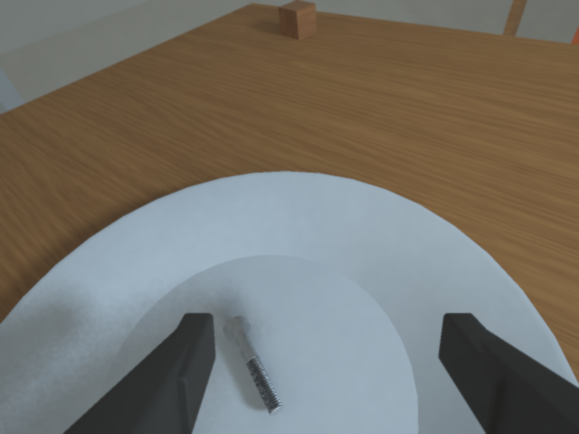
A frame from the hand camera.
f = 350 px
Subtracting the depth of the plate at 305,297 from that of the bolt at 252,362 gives -2.7 cm.
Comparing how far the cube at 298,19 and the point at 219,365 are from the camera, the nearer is the point at 219,365.
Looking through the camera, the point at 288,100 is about 30.5 cm away.
